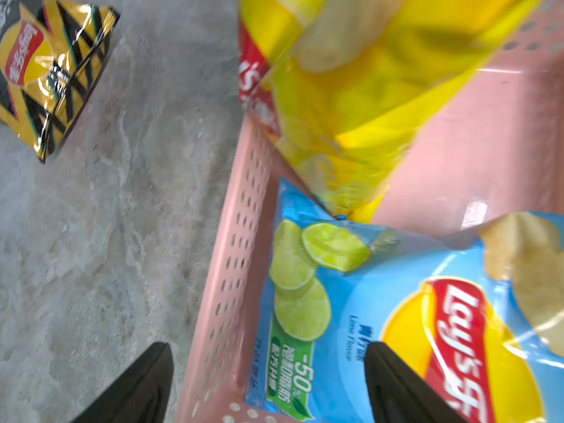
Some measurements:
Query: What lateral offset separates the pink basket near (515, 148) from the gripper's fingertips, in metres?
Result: right by 0.209 metres
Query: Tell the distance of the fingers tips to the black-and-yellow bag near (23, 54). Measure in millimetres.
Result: 362 millimetres
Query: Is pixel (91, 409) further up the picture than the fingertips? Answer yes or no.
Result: no
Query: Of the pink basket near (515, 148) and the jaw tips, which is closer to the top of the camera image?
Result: the pink basket near (515, 148)
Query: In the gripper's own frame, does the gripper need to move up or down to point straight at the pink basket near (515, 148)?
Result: up
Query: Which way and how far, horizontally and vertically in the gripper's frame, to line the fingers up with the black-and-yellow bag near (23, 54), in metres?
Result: left by 0.251 metres, up by 0.118 metres
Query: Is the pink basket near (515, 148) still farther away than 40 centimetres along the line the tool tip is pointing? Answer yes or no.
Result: no
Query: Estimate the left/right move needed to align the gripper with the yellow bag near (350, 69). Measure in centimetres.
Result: right by 2.8 centimetres
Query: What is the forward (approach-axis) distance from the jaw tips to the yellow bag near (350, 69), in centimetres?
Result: 3.1 centimetres
